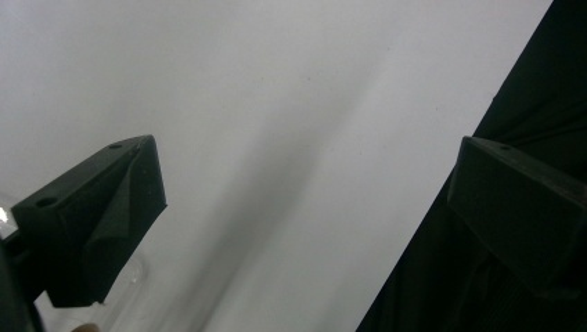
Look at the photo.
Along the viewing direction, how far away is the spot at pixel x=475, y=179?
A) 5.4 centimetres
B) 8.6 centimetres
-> B
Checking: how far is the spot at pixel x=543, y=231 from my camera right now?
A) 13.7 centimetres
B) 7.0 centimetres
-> B
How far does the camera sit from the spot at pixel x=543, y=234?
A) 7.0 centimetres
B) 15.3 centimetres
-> A
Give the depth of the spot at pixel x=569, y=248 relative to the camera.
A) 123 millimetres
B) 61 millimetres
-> B
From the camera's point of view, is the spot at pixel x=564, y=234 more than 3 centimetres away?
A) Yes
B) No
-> A
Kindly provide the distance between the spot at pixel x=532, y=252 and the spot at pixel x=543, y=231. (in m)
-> 0.006 metres
